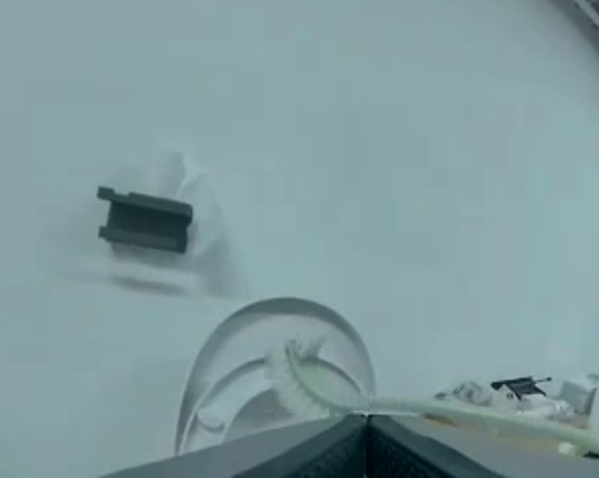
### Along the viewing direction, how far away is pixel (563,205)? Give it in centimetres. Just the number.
95.1

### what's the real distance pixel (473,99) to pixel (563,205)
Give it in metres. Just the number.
0.602

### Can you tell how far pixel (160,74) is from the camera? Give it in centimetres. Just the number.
62.8

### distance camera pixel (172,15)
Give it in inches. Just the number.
24.5

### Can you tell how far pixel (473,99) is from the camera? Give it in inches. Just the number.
32.9

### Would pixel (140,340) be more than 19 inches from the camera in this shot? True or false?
true

